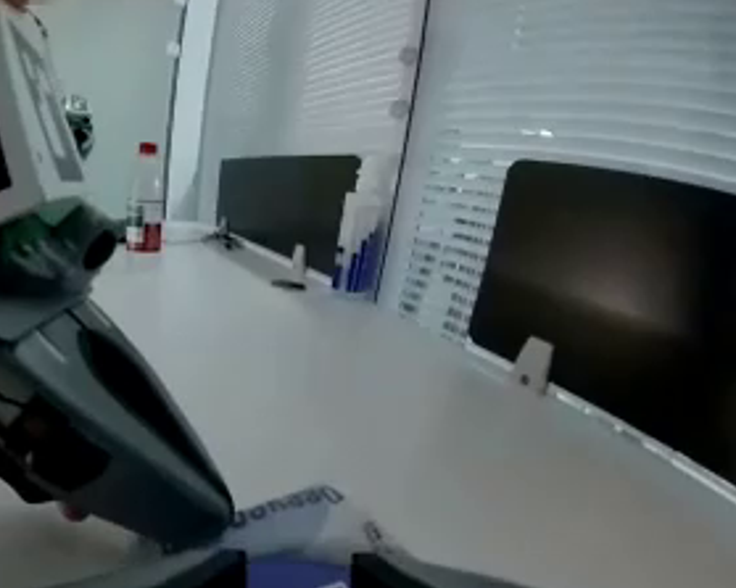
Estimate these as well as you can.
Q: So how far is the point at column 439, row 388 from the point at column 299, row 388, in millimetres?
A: About 146 mm, straight-line.
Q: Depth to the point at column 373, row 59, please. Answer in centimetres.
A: Roughly 71.8 cm from the viewpoint.
